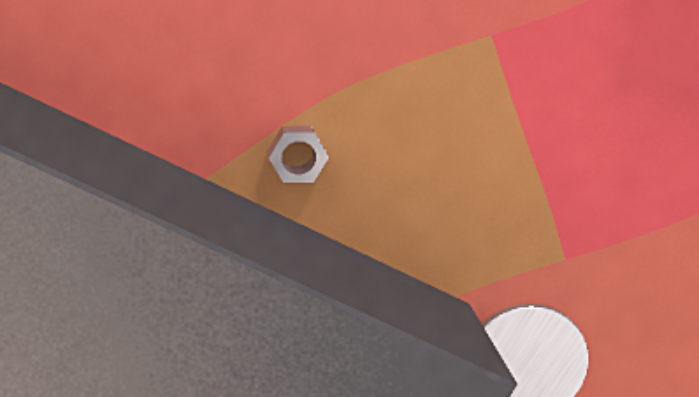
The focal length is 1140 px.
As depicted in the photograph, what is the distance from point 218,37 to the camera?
20.7 cm

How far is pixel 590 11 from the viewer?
215mm

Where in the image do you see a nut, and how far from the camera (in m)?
[306,169], 0.214 m

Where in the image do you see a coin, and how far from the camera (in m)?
(538, 357), 0.235 m

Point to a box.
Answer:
(95,334)

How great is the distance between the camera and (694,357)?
24.2 cm

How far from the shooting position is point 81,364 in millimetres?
186

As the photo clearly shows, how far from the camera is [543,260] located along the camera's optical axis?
230 mm

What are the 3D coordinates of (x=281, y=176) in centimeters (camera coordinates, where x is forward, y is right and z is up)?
(21.2, -1.2, 0.4)

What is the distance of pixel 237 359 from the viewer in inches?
7.48

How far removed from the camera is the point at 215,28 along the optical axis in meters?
0.206

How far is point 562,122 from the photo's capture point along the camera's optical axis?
222 mm

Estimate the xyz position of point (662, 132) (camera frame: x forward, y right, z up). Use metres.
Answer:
(0.225, 0.059, 0.013)
